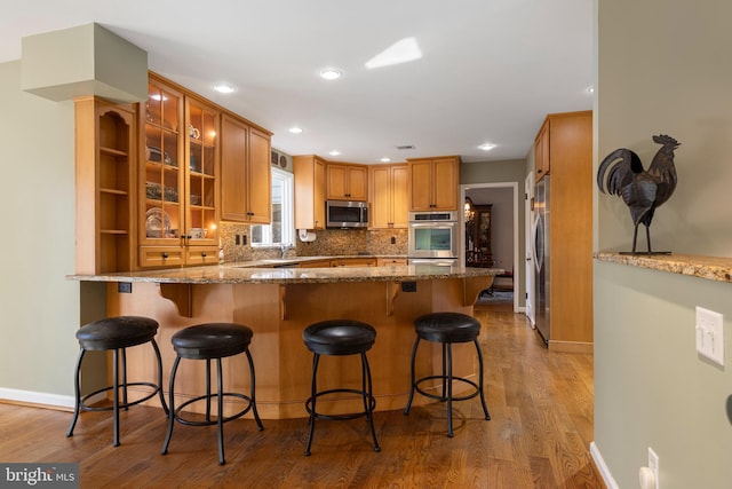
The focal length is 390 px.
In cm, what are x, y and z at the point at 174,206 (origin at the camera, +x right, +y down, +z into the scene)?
(-158, -31, 324)

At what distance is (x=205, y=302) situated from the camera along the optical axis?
2625mm

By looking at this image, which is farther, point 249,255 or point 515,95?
point 249,255

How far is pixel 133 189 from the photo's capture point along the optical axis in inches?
110

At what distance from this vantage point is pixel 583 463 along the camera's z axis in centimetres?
198

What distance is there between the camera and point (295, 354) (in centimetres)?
256

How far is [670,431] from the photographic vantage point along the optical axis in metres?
1.17

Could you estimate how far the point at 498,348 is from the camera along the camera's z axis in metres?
4.06

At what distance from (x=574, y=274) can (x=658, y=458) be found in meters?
2.88

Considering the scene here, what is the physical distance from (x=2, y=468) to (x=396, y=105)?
11.9 ft

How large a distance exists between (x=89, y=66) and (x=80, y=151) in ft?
1.85

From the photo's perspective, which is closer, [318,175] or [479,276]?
[479,276]

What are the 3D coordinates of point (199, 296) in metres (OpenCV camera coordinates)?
(-1.12, 0.34, 2.63)

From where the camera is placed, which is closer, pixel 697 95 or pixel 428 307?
pixel 697 95

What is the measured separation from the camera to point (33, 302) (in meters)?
2.78

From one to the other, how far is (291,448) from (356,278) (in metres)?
0.99

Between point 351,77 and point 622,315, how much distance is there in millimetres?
2416

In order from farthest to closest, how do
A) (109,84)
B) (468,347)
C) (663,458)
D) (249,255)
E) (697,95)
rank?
(249,255), (468,347), (109,84), (697,95), (663,458)

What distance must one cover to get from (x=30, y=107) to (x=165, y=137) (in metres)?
0.85

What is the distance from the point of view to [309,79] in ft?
10.1

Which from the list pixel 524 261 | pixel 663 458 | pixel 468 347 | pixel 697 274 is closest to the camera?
pixel 697 274

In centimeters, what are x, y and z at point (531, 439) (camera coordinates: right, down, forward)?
(94, 110, 223)

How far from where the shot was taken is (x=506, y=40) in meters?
2.49
